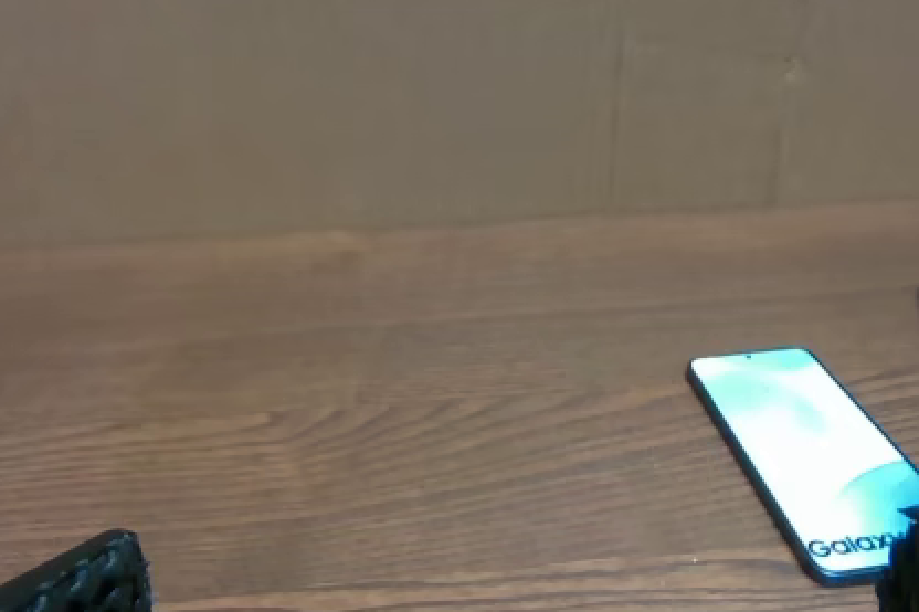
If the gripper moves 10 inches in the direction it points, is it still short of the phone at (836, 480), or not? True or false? False.
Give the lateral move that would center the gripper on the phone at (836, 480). Right: 0.157 meters.
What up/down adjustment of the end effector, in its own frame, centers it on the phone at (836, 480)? Down: 0.142 meters.
